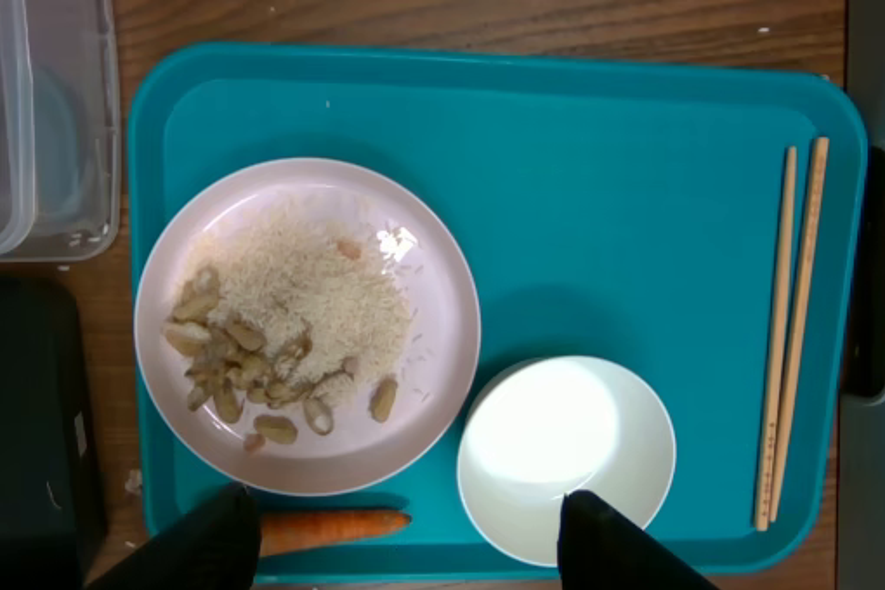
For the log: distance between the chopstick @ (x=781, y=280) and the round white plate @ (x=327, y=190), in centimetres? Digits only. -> 27.6
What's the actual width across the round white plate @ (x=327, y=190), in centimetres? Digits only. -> 18.6
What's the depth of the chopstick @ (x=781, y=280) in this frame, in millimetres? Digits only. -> 339
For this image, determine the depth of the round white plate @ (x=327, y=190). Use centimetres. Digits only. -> 30.8
